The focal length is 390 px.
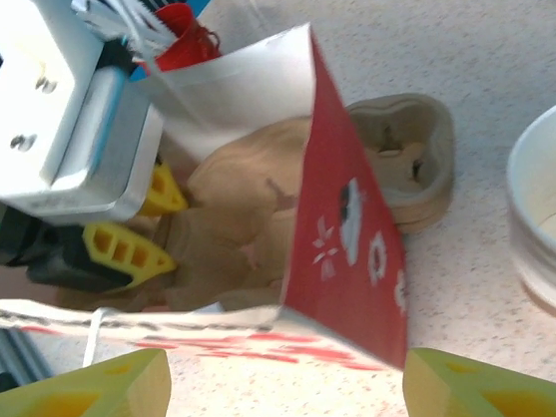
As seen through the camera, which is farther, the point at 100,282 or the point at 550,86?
the point at 550,86

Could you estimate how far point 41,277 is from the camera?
16.9cm

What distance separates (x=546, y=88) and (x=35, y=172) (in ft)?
1.410

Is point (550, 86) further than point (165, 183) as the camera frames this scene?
Yes

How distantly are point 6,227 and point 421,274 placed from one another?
1.027 feet

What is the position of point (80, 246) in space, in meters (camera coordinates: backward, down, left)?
(-0.164, 0.016, 0.083)

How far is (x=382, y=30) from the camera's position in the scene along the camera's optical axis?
0.490m

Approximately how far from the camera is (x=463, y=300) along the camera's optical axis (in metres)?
0.326

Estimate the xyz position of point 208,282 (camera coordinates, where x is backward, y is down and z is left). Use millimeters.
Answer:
(-211, 40, 38)

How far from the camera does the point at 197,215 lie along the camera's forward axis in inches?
8.69

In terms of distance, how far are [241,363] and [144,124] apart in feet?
1.036

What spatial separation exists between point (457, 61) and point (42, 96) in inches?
16.80

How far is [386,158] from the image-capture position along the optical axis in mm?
354

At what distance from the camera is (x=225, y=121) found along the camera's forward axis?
0.207m

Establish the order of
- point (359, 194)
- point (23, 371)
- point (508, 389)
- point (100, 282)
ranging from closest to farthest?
point (508, 389)
point (100, 282)
point (359, 194)
point (23, 371)

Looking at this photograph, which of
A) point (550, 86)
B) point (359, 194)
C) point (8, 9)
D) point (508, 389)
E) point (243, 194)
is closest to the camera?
point (508, 389)

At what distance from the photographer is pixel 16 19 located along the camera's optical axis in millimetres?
107

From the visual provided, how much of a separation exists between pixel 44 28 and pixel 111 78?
2.0 cm

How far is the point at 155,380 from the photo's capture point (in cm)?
8.2

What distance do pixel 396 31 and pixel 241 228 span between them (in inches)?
14.69

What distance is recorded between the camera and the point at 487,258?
33.1 centimetres

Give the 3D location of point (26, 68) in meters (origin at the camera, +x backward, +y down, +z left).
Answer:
(-0.121, -0.043, 0.077)

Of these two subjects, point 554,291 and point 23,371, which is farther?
point 23,371
